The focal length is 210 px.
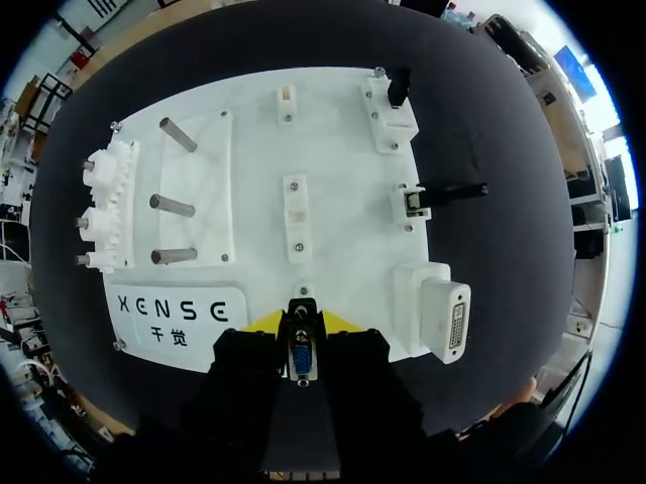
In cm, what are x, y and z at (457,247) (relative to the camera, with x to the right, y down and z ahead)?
(12.8, 1.0, 15.4)

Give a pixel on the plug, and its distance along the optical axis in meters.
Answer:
[301,361], 0.096 meters

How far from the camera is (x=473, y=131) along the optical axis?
0.160 meters

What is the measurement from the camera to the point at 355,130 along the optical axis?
145 millimetres

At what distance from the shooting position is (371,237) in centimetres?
14.3

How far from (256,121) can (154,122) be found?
0.359ft

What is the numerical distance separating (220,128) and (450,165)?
19.7 cm

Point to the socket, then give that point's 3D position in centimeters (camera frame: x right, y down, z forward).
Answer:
(456, 327), at (7.6, 4.8, 8.5)

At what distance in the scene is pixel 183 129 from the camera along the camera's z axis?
0.136 meters

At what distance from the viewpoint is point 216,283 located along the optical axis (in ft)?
0.455

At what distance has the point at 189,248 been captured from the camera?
12.6 centimetres

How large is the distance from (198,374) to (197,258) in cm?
10.9

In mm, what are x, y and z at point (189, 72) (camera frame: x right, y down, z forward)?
(-133, -179, 152)

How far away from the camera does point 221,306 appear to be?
13.7cm

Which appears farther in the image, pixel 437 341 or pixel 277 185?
pixel 277 185

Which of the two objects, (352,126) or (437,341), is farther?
(352,126)

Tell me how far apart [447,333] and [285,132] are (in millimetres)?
165

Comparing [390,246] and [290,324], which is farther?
[390,246]

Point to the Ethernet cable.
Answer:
(454, 188)

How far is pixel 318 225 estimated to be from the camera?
14.2cm

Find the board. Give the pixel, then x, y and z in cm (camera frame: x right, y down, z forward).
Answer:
(333, 132), at (1.7, -7.6, 14.5)
